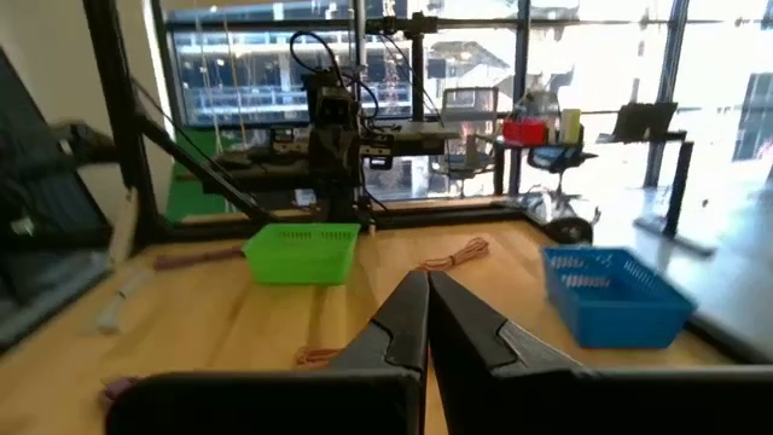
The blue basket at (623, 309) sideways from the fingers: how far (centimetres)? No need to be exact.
21 centimetres to the right, roughly.
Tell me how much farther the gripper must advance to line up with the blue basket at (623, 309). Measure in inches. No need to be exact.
9 inches.
